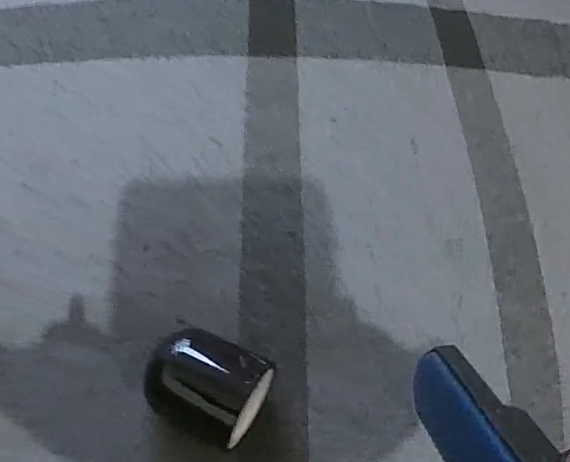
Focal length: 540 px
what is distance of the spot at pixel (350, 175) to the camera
~10.0 in
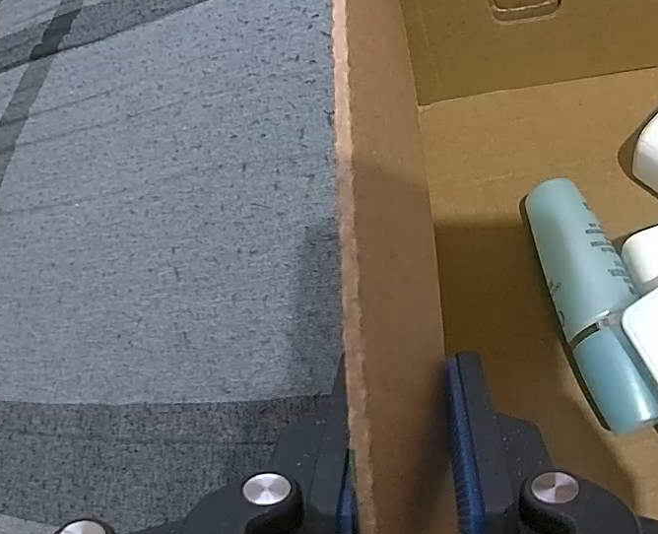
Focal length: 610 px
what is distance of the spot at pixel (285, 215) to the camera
~9.8 in
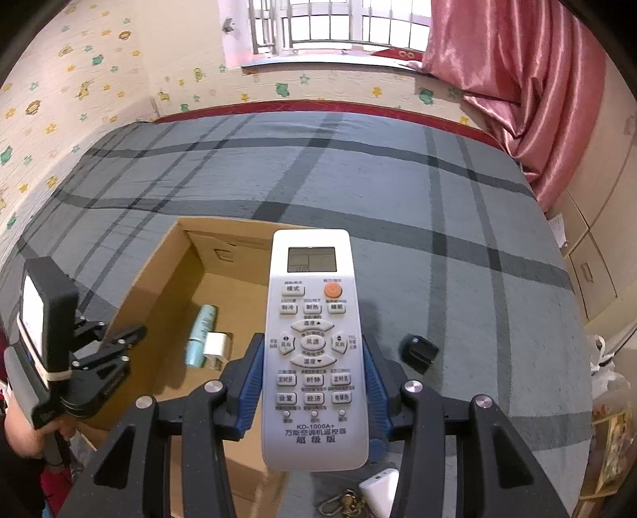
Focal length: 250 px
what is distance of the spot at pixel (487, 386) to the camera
~9.2 in
